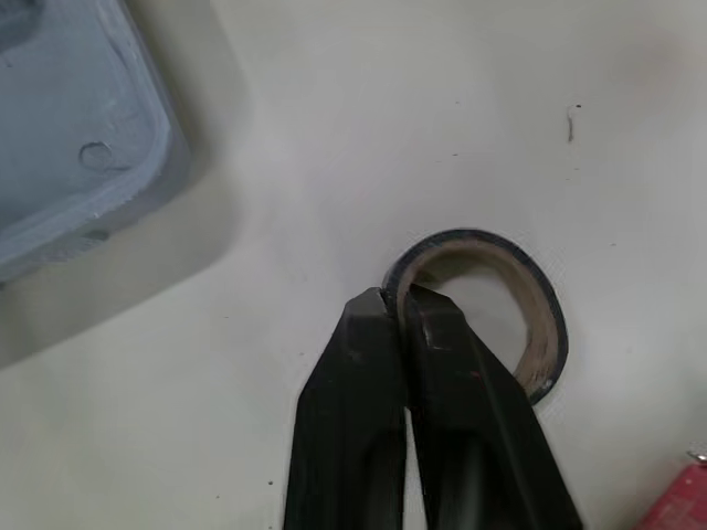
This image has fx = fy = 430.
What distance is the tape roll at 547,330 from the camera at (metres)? 0.098 m
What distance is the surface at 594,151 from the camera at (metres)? 0.107 m
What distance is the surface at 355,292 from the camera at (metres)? 0.101 m
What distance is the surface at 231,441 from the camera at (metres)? 0.098 m
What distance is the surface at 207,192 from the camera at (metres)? 0.100 m
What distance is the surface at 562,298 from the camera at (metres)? 0.102 m
